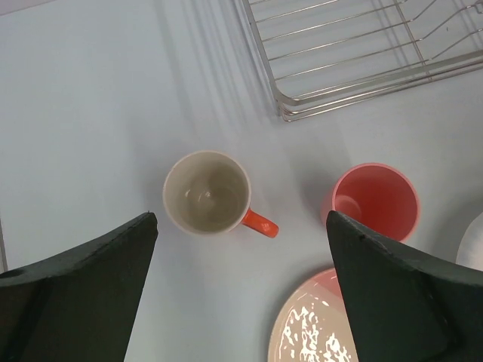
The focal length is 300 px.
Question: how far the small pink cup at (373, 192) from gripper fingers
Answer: 22.0 centimetres

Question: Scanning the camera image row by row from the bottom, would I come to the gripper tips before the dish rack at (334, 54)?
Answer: Yes

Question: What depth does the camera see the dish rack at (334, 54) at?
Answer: 40.0 centimetres

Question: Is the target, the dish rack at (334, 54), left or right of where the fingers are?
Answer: Right

